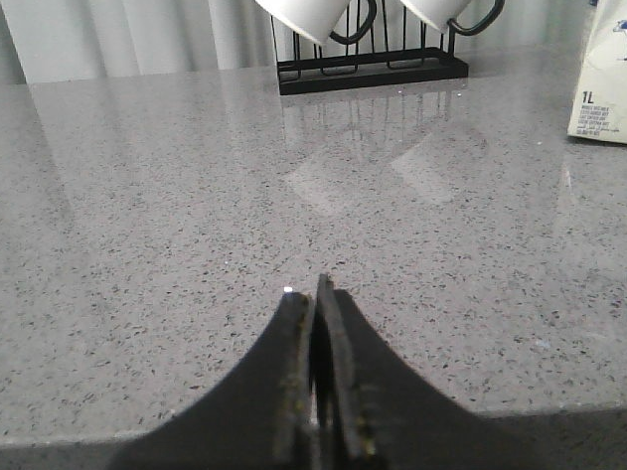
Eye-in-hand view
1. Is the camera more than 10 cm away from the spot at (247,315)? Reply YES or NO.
YES
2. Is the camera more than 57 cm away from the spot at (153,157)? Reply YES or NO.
NO
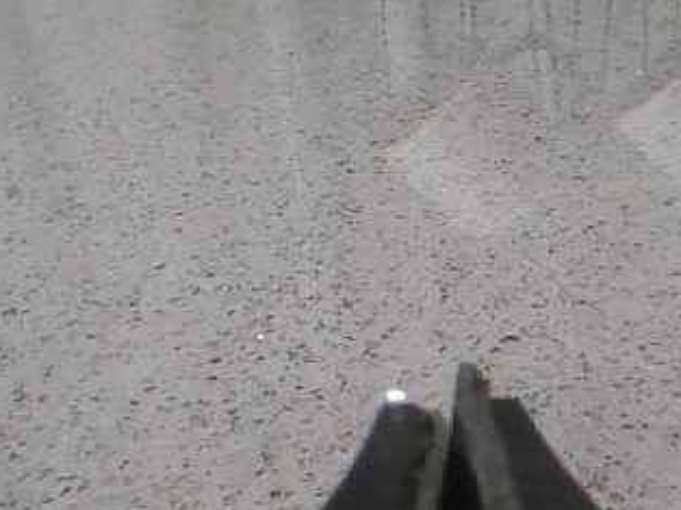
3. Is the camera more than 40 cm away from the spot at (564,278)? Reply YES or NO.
NO
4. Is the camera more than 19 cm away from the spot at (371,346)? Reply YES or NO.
YES
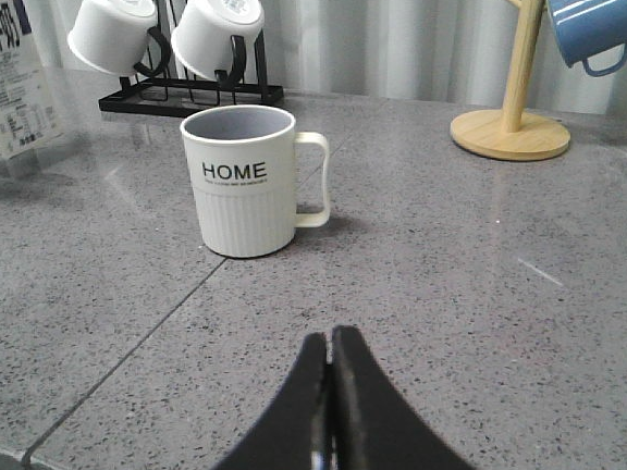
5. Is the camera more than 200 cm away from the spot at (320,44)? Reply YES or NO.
NO
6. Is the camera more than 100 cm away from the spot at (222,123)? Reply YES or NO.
NO
